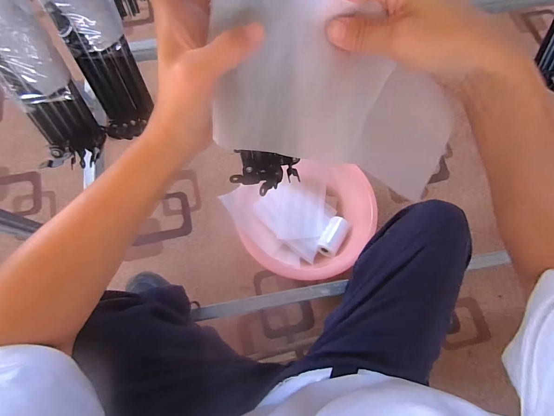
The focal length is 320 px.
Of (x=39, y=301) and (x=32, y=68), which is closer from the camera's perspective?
(x=39, y=301)

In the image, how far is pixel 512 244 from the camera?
27.0 centimetres

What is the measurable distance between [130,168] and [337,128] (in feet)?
0.499

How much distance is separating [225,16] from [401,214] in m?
0.462

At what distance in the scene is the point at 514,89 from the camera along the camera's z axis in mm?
194

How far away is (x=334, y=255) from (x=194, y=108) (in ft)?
2.366

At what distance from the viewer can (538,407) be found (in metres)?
0.221

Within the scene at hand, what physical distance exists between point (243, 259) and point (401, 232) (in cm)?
52.8

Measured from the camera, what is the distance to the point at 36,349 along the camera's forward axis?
22.1 cm

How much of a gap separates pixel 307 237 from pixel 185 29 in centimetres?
76.9

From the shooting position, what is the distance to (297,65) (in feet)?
0.707

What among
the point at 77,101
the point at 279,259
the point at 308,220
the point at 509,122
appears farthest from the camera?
the point at 308,220

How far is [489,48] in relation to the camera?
186 millimetres

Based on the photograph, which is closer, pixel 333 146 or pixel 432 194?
pixel 333 146

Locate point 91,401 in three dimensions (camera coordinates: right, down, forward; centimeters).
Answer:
(-13.3, 13.9, 22.7)

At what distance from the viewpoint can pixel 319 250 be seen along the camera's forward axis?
873mm

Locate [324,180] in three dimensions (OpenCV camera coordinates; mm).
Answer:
(138, -80, 924)

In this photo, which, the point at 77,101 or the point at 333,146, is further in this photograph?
the point at 77,101

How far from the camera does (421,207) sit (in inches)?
19.98

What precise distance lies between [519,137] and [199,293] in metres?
0.833

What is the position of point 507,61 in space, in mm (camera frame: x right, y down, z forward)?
(137, -87, 187)

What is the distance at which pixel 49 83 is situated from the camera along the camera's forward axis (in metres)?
0.276

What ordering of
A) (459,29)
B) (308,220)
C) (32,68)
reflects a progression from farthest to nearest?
(308,220) → (32,68) → (459,29)
